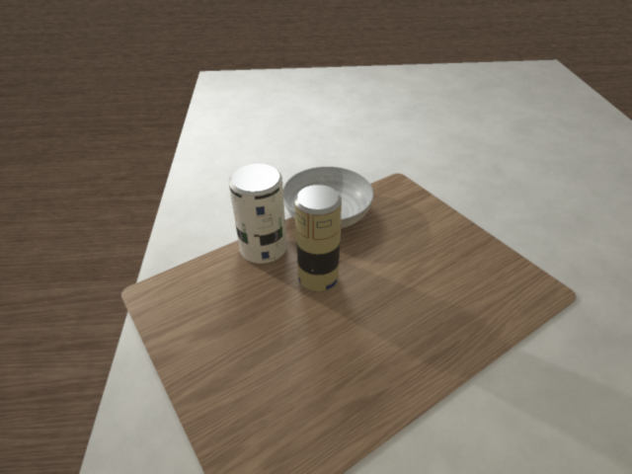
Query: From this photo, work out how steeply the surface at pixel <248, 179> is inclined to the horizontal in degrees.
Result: 0 deg
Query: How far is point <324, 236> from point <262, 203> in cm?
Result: 9.0 centimetres
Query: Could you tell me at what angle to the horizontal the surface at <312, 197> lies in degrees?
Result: 0 deg
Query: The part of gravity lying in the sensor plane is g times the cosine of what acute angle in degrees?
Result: 42 deg
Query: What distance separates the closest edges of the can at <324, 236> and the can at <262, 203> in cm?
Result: 3.6 centimetres
